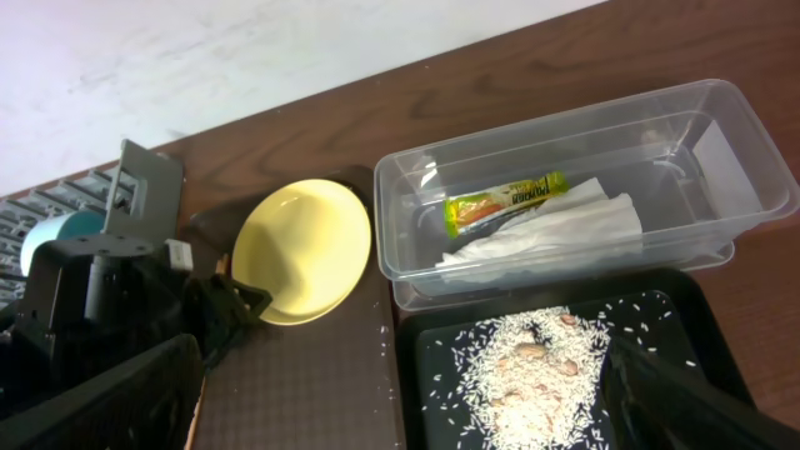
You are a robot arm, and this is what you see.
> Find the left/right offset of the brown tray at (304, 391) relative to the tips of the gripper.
left by 10.0cm
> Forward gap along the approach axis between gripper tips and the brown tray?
24.7cm
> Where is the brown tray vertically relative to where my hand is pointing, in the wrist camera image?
down by 27.4cm
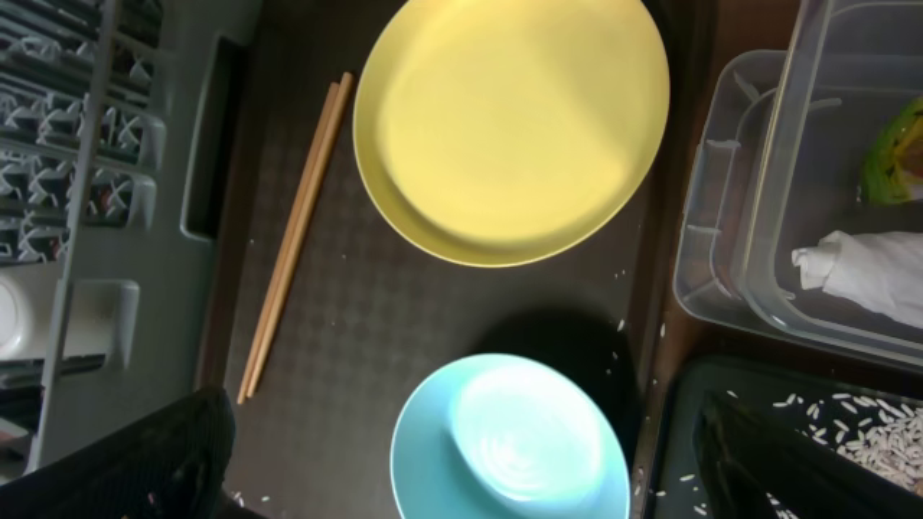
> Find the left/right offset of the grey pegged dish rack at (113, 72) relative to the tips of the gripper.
left by 21.0cm
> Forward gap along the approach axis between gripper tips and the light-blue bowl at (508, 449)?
12.9cm
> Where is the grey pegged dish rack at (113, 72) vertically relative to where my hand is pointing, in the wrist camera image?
up by 5.7cm
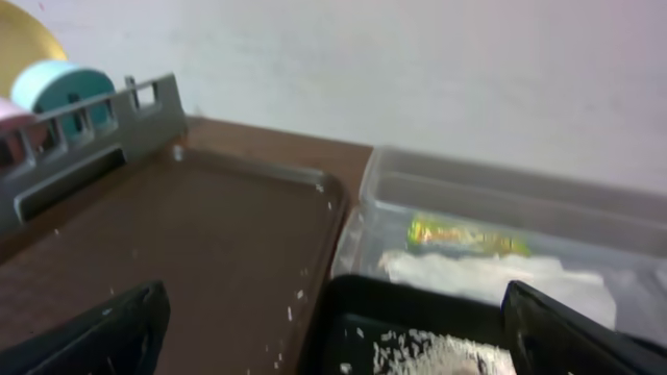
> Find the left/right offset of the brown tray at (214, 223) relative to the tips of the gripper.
left by 13.3cm
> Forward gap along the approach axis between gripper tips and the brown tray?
25.7cm
